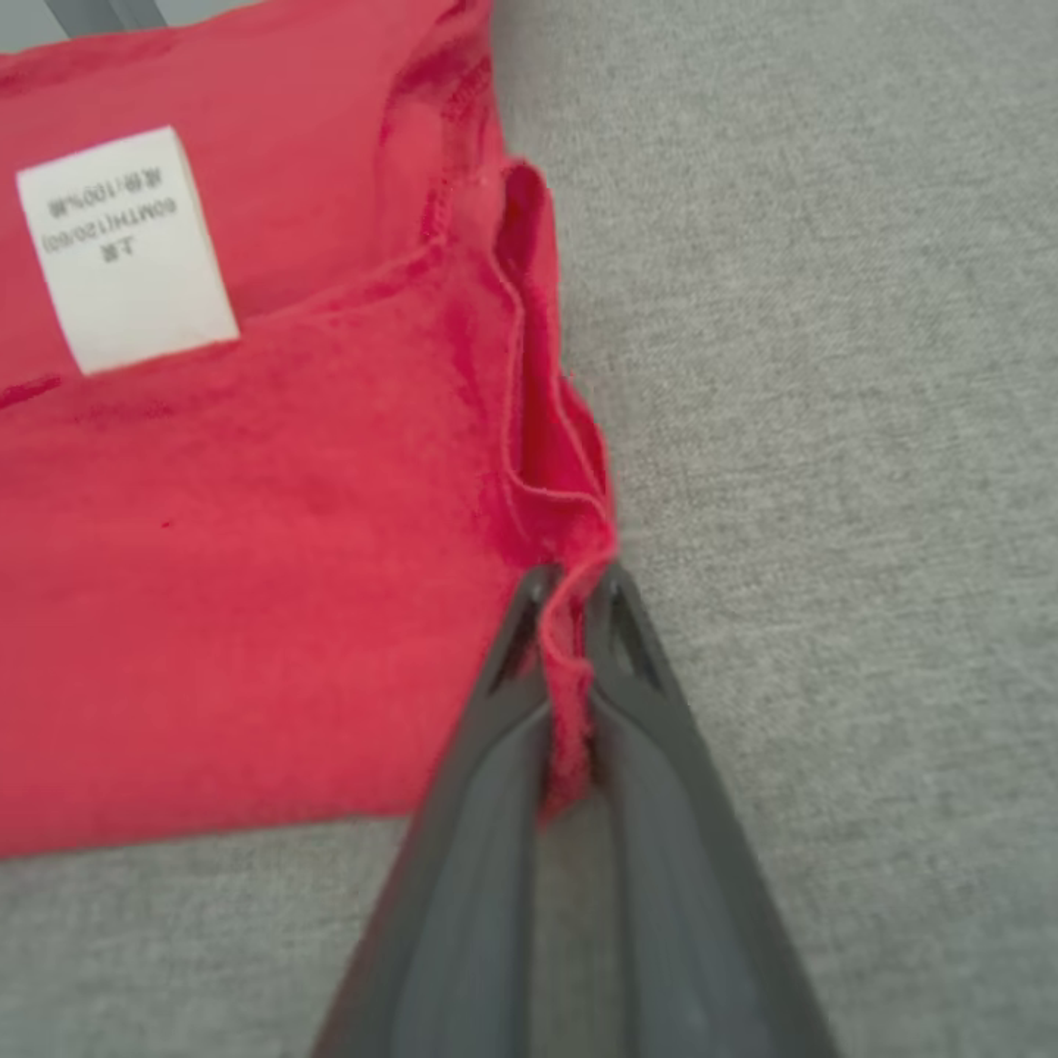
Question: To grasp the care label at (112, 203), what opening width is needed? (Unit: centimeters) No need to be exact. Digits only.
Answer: 3

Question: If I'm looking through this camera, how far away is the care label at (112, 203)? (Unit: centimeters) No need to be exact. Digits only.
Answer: 11

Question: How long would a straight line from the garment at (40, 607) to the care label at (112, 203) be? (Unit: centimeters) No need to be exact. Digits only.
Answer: 6

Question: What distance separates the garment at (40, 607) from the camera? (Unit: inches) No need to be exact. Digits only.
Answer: 4

